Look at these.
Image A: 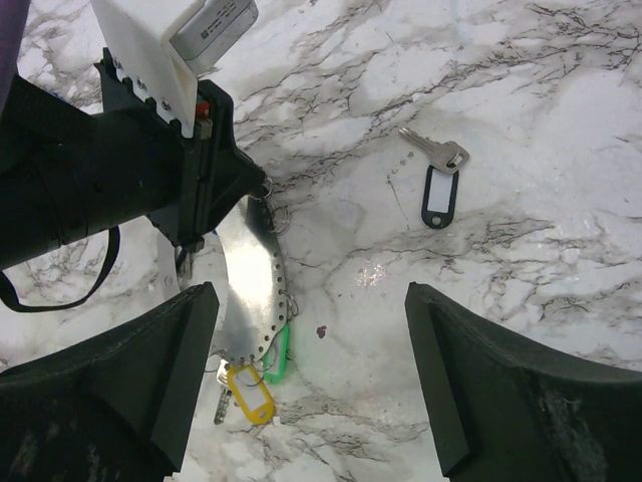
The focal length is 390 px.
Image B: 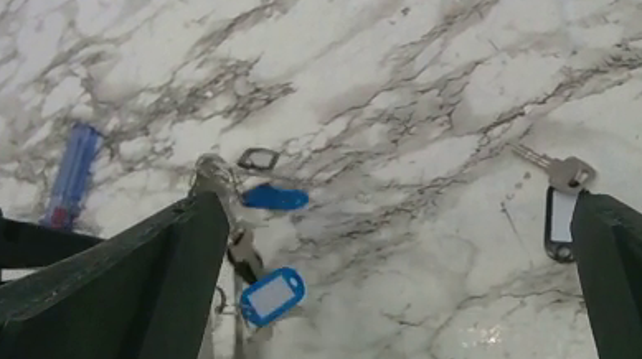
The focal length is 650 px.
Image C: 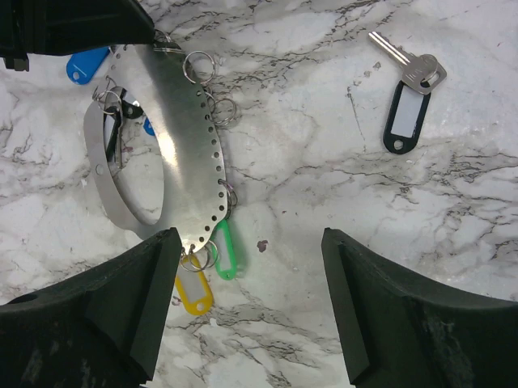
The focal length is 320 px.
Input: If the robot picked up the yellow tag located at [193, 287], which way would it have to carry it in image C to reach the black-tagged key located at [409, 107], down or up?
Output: Up.
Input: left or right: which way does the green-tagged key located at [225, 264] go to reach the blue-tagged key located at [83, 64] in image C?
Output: Left.
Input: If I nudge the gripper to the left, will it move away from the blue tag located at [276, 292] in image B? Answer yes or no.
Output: No.
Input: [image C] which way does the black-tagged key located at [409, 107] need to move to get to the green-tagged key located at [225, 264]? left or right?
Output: Left.
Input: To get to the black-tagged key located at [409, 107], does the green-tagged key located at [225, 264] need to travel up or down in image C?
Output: Up.
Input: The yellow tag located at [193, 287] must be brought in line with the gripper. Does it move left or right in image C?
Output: Right.
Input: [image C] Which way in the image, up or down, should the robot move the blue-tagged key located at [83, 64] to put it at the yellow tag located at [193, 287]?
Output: Down.
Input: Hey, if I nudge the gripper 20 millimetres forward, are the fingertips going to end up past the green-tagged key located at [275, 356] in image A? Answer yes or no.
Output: No.
